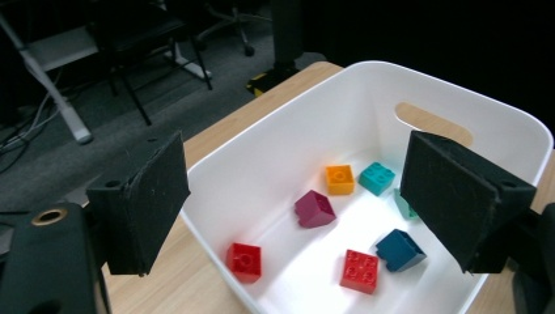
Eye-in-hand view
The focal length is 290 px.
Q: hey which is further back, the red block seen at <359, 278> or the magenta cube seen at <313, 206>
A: magenta cube
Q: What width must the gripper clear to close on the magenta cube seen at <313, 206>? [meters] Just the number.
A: 0.039
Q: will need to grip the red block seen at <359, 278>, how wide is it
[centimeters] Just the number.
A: 3.2
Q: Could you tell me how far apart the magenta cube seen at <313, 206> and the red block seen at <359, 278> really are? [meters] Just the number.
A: 0.086
